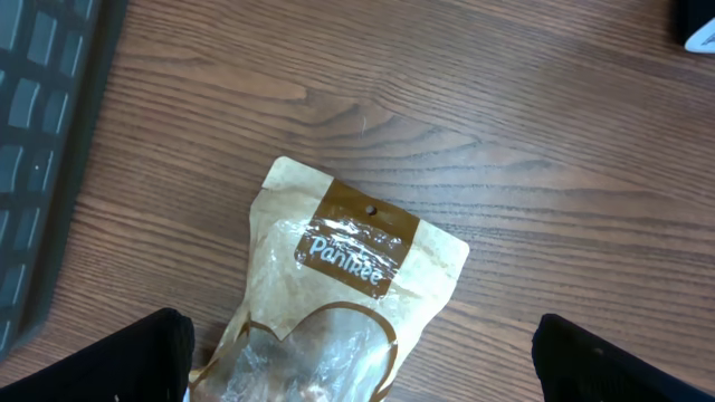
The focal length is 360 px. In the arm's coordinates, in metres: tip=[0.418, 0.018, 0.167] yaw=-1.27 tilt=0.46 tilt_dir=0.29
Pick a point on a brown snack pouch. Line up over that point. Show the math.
Brown snack pouch: pixel (355, 266)
Where the gripper would land: (356, 252)
Gap right in the image ≈ 0.000 m
Gap up in the image ≈ -0.009 m
Image right, in the arm's axes = (cos(yaw), sin(yaw)) = (cos(-1.27), sin(-1.27)) = (0.296, -0.955)
Image up, in the arm's axes = (-sin(yaw), cos(yaw)) = (0.955, 0.296)
Move = gap right · image right + gap up · image up = 0.000 · (0.296, -0.955) + (-0.009) · (0.955, 0.296) = (-0.009, -0.003) m
Target = tip + move = (0.418, 0.018) + (-0.009, -0.003) = (0.409, 0.015) m
Length of the move = √((-0.009)² + (-0.003)²) = 0.009 m
Lined up already (within 0.02 m)? 0.009 < 0.02, so yes
